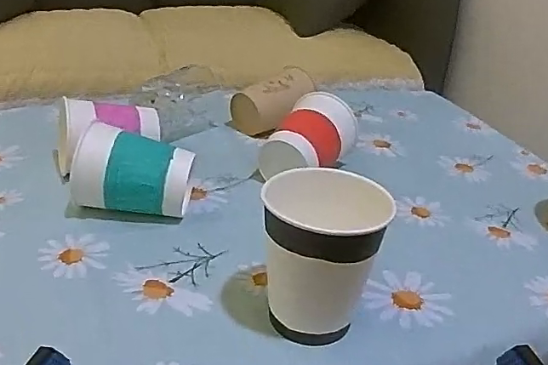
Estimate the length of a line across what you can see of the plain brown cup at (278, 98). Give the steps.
Actual size ≈ 10.4 cm
Edge pixels: (232, 122), (313, 81)
Apparent size = √((313 - 232)² + (122 - 81)²) = 91 px
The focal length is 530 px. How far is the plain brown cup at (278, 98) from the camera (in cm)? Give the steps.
Depth = focal length · actual size / apparent size = 530 · 10.4 / 91 = 60.6 cm
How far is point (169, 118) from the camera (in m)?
0.532
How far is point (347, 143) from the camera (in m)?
0.506
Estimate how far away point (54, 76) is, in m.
0.881
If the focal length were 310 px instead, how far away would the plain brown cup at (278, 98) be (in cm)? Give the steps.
Depth = focal length · actual size / apparent size = 310 · 10.4 / 91 = 35.4 cm
